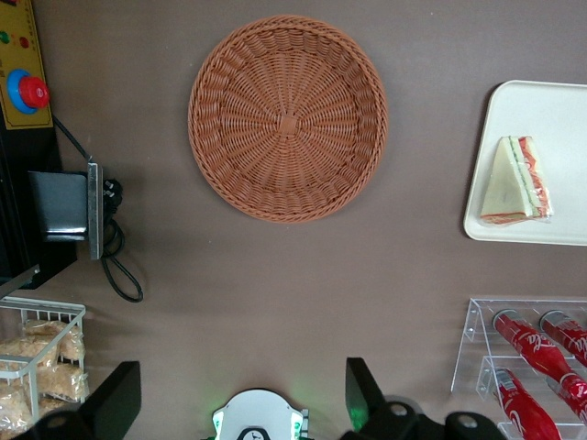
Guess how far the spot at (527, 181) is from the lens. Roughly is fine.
I'd say 53 cm.

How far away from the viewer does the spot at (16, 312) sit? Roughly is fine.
Depth: 67 cm.

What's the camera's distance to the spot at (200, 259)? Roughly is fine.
Somewhere near 64 cm.

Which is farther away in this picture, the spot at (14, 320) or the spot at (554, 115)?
Probably the spot at (14, 320).

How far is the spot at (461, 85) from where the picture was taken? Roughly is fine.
56 cm from the camera.

